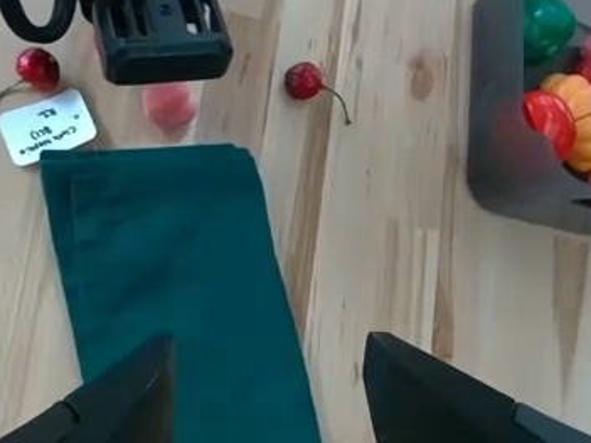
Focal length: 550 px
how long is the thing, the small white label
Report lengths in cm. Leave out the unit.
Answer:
5.0
